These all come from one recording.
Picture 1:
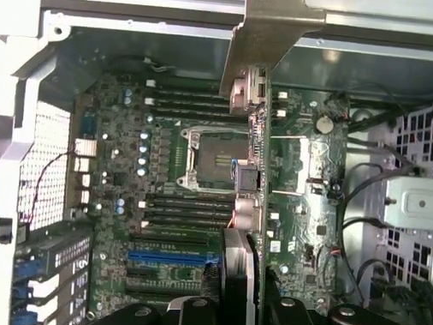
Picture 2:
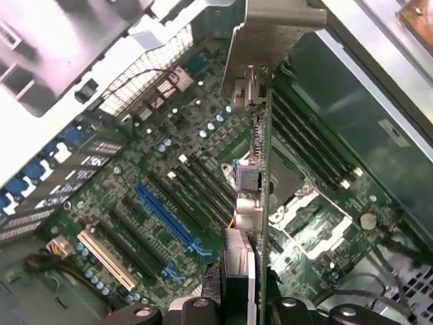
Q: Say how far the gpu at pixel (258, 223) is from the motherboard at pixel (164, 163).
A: 10.7 inches
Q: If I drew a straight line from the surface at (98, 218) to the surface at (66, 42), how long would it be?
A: 8.4 inches
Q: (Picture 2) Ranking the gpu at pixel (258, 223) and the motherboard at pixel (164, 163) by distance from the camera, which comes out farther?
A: The motherboard
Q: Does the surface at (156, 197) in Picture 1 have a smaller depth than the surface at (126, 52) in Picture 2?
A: Nope
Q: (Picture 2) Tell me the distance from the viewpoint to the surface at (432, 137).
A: 9.5 inches
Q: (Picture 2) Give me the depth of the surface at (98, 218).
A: 15.3 inches
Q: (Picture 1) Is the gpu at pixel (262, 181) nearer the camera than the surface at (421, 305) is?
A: Yep
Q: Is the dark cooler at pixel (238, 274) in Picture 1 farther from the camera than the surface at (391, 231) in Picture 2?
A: Nope
